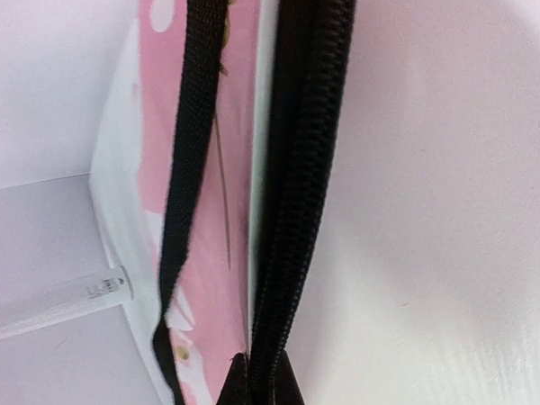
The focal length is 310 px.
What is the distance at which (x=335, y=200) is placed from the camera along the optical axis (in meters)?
0.144

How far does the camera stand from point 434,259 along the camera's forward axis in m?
0.111

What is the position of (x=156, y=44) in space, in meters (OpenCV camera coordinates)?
(-0.108, -0.152, 0.256)

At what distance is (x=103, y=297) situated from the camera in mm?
449

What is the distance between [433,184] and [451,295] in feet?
0.149

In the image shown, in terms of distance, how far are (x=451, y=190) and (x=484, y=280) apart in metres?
0.037

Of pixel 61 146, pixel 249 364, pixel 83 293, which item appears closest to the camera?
pixel 249 364

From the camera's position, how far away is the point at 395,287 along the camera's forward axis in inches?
4.95

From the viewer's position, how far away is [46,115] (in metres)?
0.404

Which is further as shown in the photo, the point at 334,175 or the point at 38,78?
the point at 38,78

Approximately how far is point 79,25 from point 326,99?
0.367m

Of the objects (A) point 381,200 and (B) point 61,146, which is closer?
(A) point 381,200

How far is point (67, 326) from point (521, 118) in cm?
71.7

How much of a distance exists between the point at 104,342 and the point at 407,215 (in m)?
0.653

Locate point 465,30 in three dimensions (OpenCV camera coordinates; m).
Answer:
(0.071, -0.062, 0.084)

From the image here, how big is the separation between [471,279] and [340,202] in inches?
2.68

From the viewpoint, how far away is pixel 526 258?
3.23 inches

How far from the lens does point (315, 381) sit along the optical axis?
174mm

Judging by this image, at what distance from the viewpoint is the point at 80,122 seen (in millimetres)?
472

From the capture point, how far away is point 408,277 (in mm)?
120

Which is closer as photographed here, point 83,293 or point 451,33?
point 451,33

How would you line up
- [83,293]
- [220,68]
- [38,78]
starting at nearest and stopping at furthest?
1. [220,68]
2. [38,78]
3. [83,293]

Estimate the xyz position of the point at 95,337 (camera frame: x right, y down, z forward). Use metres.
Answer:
(-0.364, 0.282, 0.535)
